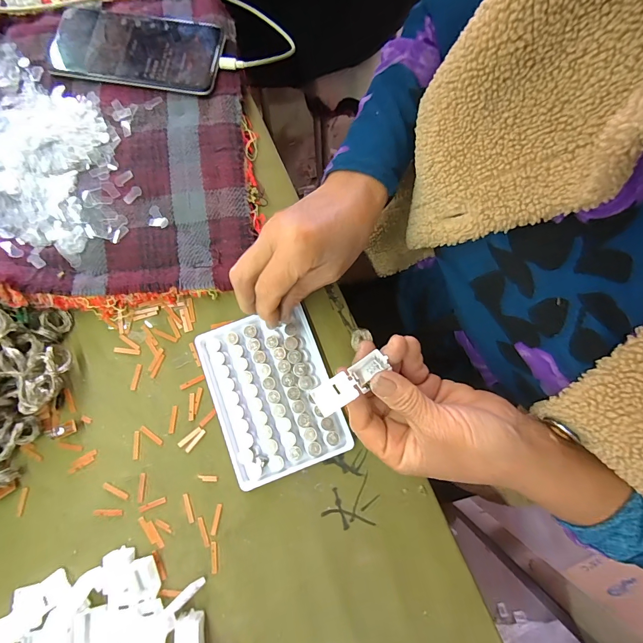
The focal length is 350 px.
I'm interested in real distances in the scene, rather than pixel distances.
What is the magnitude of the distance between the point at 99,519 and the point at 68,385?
0.366 ft

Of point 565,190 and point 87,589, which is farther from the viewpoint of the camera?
point 87,589

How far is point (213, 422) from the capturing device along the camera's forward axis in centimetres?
28.6

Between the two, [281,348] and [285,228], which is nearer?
[285,228]

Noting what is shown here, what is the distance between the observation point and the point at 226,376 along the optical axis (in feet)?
0.933

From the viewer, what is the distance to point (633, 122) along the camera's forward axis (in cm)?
14.3

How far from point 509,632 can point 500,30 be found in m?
1.164

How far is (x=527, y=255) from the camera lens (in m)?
0.235

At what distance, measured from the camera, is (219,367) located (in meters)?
0.287

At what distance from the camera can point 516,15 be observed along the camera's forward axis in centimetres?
18.0

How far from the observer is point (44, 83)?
33.7cm

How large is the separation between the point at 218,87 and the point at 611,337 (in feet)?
1.242

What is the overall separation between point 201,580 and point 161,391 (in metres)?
0.145

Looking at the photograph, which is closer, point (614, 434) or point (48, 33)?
point (614, 434)

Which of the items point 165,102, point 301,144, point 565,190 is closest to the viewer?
point 565,190

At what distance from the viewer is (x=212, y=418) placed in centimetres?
28.6

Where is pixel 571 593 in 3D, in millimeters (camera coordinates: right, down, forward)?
(325, 354, 454)

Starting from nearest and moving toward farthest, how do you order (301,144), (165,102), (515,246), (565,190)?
1. (565,190)
2. (515,246)
3. (165,102)
4. (301,144)

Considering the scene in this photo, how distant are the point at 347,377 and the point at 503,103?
194mm

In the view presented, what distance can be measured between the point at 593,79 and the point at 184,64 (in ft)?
1.085

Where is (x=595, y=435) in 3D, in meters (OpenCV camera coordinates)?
(0.166, 0.069, 0.212)

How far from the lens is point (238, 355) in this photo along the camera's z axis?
287 millimetres

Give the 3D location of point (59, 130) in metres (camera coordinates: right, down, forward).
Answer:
(-0.238, -0.173, 0.317)
